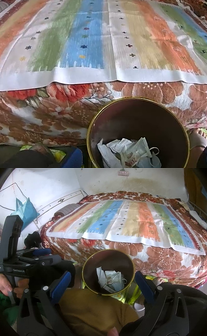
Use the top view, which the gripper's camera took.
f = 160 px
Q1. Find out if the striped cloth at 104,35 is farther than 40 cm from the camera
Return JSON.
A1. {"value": true}

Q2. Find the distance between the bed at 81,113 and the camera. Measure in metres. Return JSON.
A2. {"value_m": 0.424}

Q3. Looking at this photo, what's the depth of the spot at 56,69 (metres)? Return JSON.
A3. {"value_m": 0.385}

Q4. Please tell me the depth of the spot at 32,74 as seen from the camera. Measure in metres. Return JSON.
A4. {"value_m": 0.385}

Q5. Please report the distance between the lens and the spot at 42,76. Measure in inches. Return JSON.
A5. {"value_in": 15.0}

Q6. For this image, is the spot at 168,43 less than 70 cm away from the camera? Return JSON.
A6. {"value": true}

